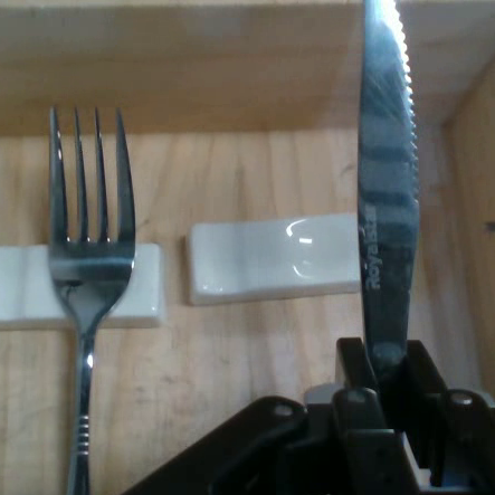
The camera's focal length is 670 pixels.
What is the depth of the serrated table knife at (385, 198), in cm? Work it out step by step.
Physical size ≈ 1.5 cm
Edge pixels: (358, 198), (418, 198)
Size in pixels = 418 - 358 = 60 px
Distance from the camera = focal length * physical size / size in pixels = 670 * 1.5 / 60 = 16.8 cm
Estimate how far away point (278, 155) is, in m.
0.31
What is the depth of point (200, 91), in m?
0.28
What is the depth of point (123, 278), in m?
0.27
